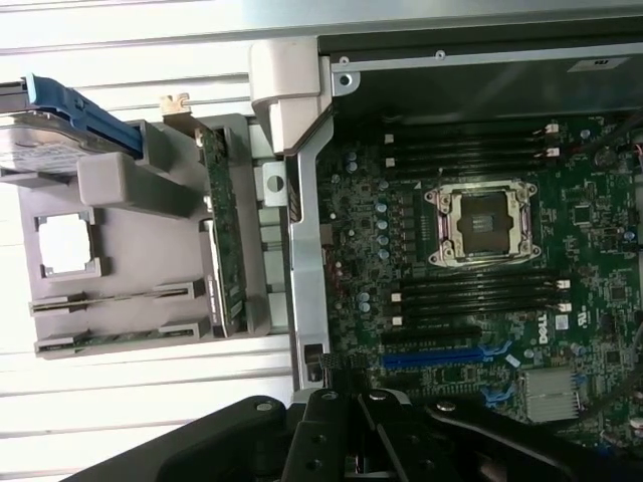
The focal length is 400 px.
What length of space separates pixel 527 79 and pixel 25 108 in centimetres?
30.8

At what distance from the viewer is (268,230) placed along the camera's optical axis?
373 millimetres

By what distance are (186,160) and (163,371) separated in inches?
7.87

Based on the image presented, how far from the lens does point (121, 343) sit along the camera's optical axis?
13.76 inches

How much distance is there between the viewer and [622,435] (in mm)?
362

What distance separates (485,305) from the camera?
0.355 meters

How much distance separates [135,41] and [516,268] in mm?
413

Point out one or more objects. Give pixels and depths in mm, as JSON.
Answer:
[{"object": "green motherboard", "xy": [593, 250], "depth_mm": 357}, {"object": "square socket", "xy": [485, 222], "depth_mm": 352}, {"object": "ram", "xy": [116, 298], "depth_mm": 353}]

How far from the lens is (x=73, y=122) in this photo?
23.5 cm

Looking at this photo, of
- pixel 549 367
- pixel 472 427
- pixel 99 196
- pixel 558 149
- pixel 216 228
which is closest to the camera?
pixel 472 427

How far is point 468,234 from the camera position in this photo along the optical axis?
35.2 centimetres

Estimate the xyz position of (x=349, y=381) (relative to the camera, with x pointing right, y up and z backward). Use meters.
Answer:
(0.009, -0.044, -0.129)

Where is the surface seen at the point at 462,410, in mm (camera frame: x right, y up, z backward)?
(36, -42, -101)

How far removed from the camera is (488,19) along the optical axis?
37.0cm

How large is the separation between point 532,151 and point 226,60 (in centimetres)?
29.3

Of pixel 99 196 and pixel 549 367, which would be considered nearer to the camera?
pixel 99 196

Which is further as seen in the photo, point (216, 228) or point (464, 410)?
point (216, 228)

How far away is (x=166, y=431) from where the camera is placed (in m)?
0.374
